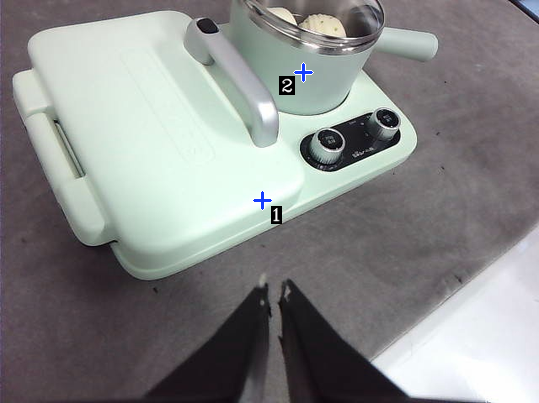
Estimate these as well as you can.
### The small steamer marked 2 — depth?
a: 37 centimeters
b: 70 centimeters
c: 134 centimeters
a

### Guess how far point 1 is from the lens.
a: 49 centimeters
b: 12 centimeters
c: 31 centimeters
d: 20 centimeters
c

